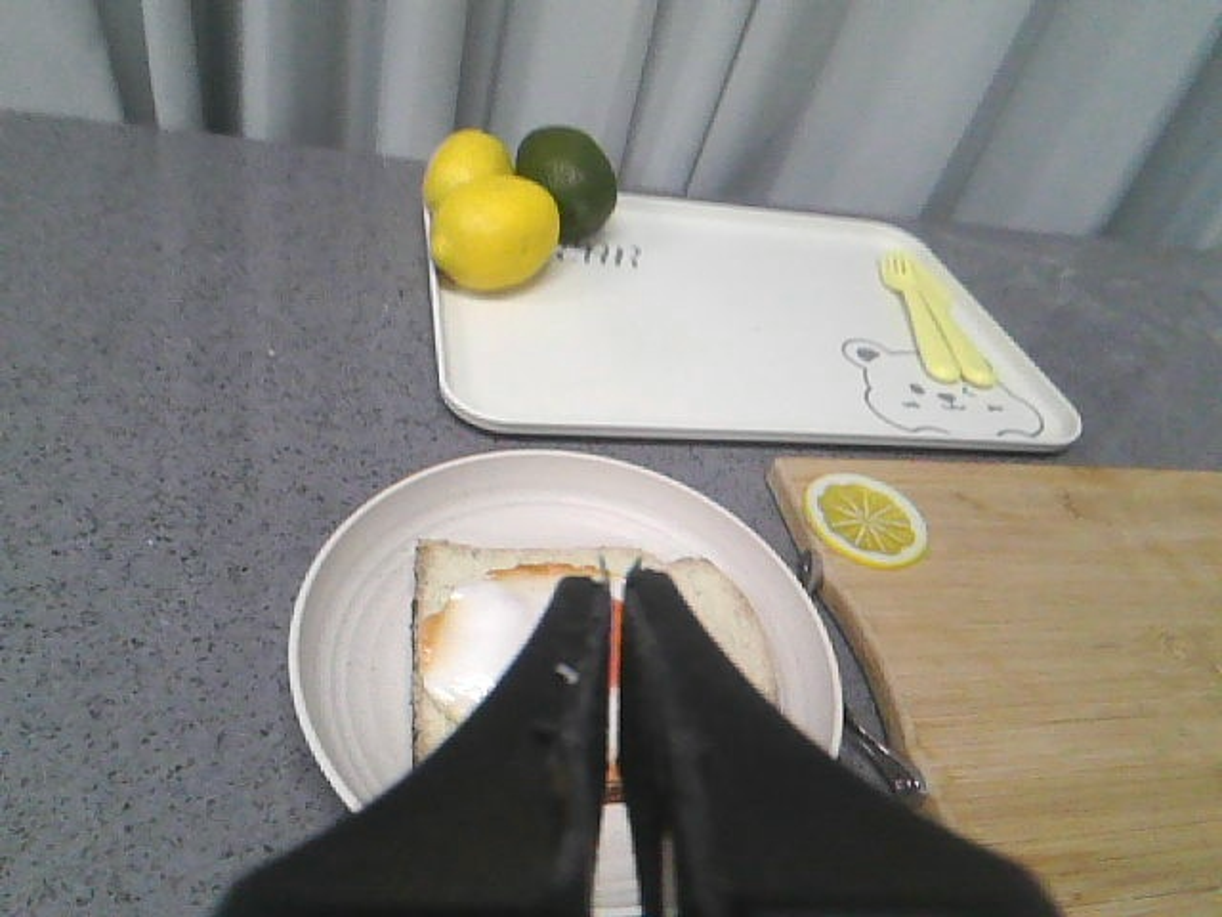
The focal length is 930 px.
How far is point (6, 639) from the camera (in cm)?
32.6
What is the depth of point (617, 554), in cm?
38.6
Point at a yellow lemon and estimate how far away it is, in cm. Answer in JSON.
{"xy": [493, 234], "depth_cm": 52.4}
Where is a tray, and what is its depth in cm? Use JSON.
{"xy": [707, 319], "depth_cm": 59.0}
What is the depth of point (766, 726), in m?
0.081
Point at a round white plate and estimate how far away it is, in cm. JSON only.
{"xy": [524, 497], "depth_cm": 41.4}
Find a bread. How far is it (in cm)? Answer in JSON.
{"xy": [447, 564], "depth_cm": 36.2}
